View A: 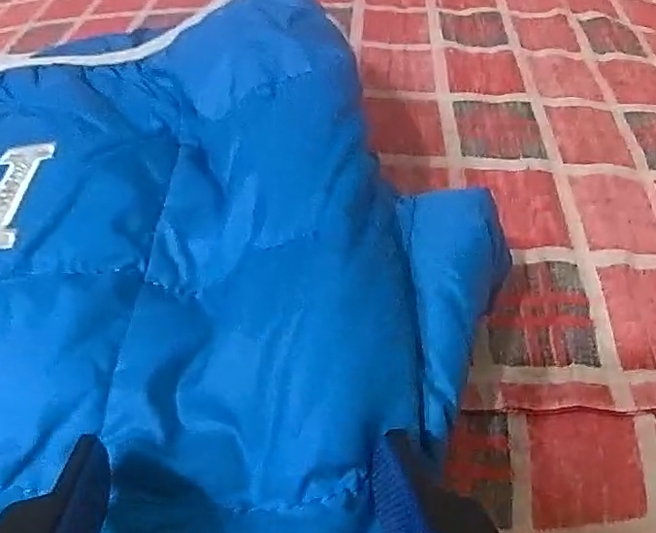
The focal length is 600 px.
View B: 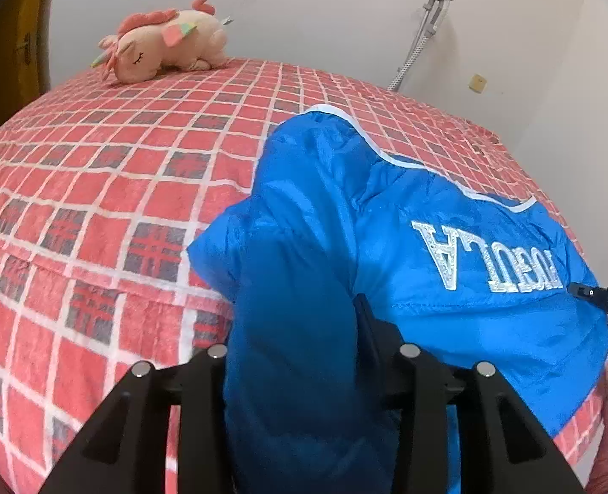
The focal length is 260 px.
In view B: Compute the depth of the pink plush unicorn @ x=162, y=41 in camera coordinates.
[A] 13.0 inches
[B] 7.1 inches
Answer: [A]
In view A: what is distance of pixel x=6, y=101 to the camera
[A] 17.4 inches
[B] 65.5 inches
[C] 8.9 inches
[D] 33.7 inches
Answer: [C]
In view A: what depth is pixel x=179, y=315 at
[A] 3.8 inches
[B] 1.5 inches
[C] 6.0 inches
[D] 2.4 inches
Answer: [C]
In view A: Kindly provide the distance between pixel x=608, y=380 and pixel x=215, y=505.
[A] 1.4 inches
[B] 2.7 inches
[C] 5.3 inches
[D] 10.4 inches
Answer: [C]
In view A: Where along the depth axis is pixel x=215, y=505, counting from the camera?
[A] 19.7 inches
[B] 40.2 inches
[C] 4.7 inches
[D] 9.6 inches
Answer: [C]
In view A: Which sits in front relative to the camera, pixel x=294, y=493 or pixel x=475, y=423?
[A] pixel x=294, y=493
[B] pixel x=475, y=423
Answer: [A]
